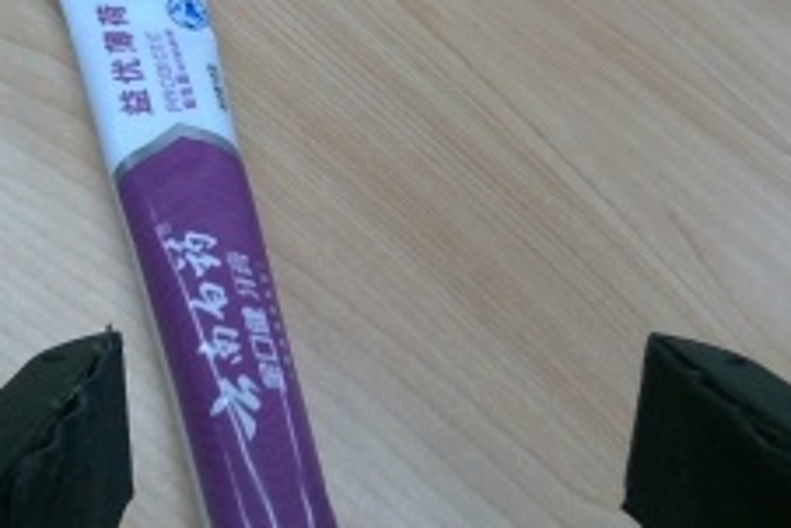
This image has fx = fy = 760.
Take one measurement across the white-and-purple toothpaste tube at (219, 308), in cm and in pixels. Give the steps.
True size ≈ 2.9 cm
Edges: (158, 326), (276, 293)
Apparent size = √((276 - 158)² + (326 - 293)²) = 123 px
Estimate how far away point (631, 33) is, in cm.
26.8
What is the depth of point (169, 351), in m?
0.18
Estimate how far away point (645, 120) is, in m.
0.26
